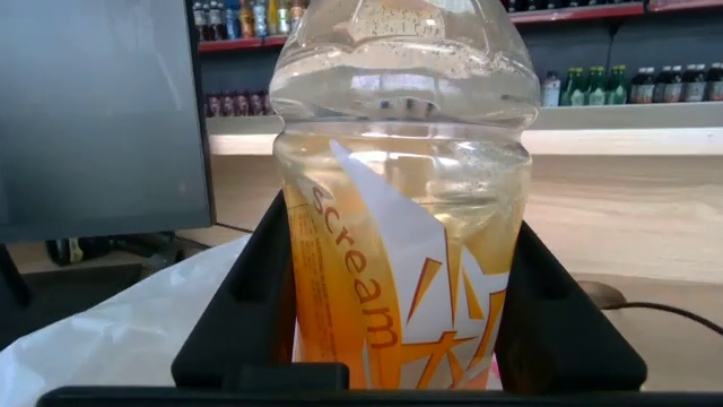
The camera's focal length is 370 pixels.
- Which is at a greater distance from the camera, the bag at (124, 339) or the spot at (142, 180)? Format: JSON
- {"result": "spot at (142, 180)"}
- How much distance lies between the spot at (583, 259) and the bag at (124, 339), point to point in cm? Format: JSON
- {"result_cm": 42.4}
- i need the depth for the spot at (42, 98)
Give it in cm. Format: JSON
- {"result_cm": 32.2}
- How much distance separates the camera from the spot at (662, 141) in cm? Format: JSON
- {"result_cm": 26.2}
